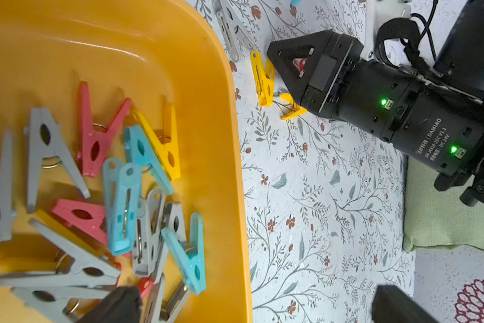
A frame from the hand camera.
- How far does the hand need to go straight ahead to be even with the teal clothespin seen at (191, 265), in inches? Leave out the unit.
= 3.0
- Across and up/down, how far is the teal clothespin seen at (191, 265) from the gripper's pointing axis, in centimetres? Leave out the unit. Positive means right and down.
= [-5.3, 7.1]
